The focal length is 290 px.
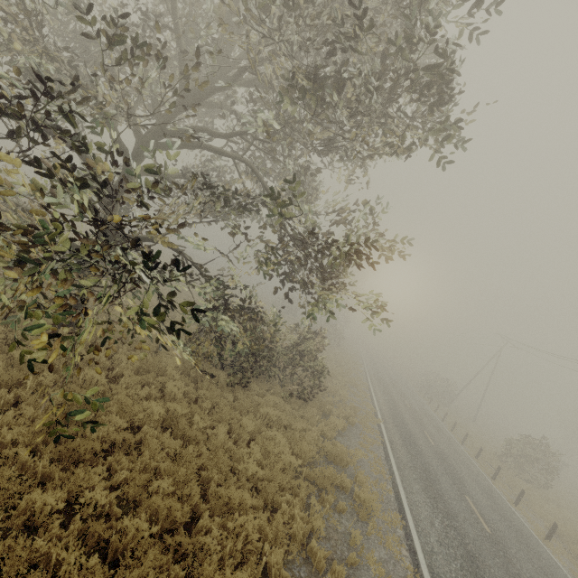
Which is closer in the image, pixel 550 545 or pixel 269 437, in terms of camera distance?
pixel 269 437

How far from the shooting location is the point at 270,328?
34.8ft

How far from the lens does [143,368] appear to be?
32.0ft

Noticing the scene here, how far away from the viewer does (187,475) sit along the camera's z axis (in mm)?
6496

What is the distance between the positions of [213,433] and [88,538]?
395 cm

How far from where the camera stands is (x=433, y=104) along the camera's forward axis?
5641mm

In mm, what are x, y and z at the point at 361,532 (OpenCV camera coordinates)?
(1960, 6563, 7793)

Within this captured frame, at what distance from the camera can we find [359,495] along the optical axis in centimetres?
839

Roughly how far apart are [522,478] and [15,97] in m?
32.6

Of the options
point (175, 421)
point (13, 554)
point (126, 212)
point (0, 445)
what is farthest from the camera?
point (126, 212)

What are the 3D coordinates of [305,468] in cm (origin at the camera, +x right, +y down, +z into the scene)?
(50, 537, 866)

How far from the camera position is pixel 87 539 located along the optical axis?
4.59m

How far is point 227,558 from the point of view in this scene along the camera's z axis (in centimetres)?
526

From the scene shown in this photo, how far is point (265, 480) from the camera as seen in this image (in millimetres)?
7695

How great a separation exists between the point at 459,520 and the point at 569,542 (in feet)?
33.3

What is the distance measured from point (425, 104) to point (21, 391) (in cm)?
1072

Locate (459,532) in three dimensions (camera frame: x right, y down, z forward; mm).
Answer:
(5789, 8277, 9828)

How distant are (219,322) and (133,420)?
3.23 m

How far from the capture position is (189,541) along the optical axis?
4.82 meters

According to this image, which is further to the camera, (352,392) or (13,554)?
(352,392)

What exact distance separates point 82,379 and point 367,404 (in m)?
16.9

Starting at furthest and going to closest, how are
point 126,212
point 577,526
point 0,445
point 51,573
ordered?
point 577,526 > point 126,212 > point 0,445 > point 51,573

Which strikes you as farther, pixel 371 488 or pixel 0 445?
pixel 371 488
